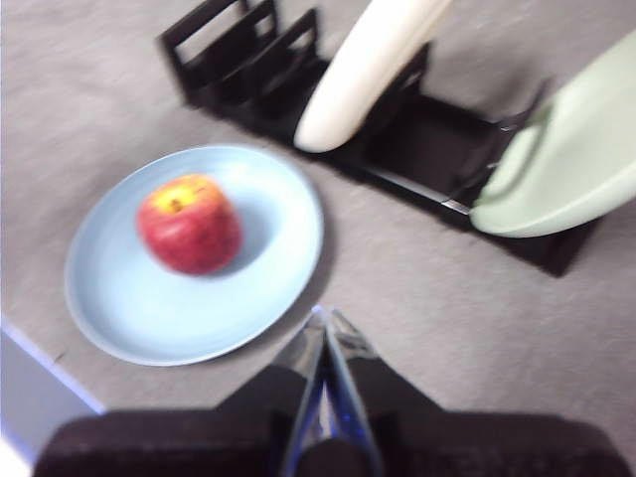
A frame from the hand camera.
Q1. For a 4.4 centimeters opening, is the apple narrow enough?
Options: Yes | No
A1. No

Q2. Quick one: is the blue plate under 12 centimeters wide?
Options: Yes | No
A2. No

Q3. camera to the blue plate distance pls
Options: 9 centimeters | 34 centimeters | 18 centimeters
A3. 34 centimeters

